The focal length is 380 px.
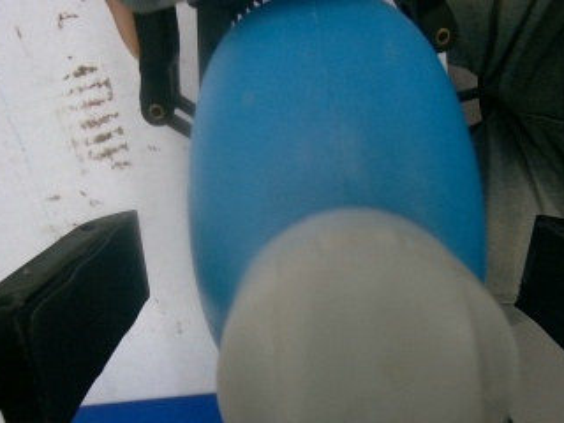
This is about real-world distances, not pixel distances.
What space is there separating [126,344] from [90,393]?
0.202ft

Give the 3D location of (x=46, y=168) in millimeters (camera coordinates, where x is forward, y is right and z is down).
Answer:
(282, -170, -31)

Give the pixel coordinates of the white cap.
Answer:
(367, 321)

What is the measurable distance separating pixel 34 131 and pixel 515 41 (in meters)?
0.42

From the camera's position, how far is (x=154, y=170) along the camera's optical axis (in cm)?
27.6

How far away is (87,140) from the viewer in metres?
0.27

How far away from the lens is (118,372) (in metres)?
0.32

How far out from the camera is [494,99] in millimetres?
425

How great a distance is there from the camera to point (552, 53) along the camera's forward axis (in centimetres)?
33.6

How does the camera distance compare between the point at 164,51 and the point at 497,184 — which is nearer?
the point at 164,51

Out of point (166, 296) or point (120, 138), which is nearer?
point (120, 138)

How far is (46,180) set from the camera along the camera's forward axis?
0.931ft

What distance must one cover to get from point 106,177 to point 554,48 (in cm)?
39.4

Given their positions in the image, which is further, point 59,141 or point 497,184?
point 497,184

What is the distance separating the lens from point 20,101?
270mm

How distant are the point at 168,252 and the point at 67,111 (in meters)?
0.12

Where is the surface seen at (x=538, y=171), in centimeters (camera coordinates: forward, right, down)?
(37.6, 25.9, -4.0)

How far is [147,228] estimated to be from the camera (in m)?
0.29
